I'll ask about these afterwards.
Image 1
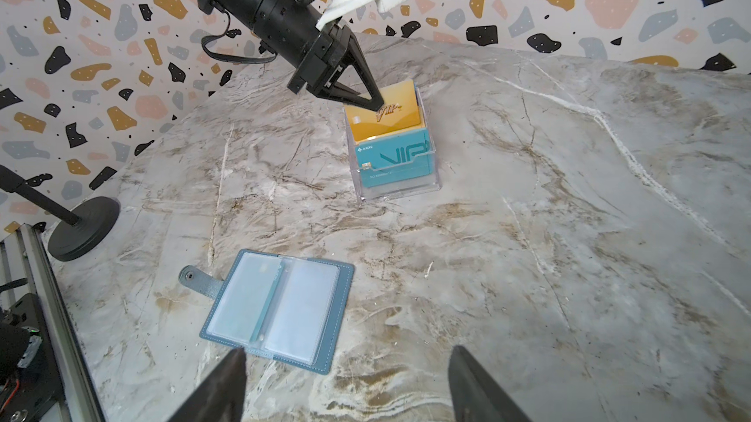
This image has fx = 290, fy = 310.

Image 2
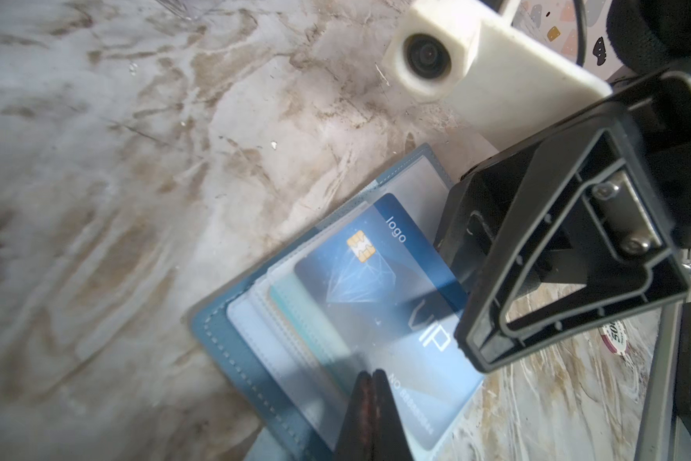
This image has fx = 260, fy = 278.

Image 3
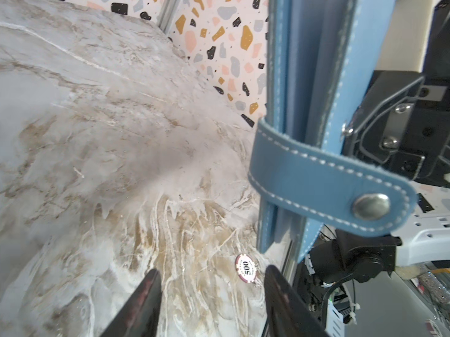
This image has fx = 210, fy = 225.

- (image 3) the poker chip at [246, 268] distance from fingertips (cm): 25.6
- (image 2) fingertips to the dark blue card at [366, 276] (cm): 3.9
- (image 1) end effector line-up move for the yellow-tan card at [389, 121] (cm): right 5.8 / up 0.1
